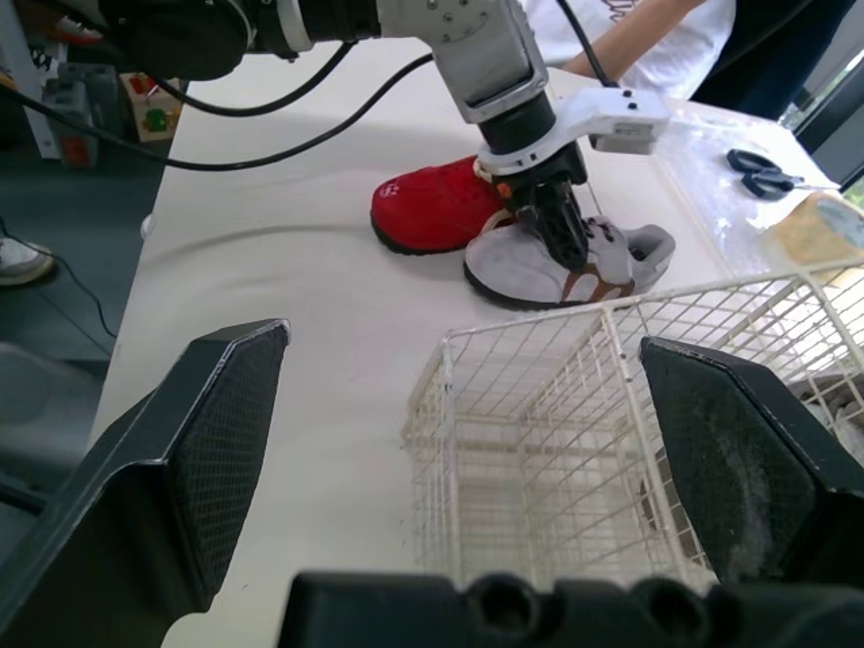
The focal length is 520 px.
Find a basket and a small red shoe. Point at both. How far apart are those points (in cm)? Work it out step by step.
Basket: pixel (532, 439), depth ≈ 31.1 cm
Small red shoe: pixel (434, 209), depth ≈ 38.9 cm
Gap across the image ≈ 16.5 cm
Depth gap = 38.9 - 31.1 = 7.8 cm
Distance = √(gap across the image² + depth gap²) = √(16.5² + 7.8²) = 18.3 cm
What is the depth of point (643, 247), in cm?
42.4
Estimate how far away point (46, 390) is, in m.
0.435
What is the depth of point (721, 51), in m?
0.843
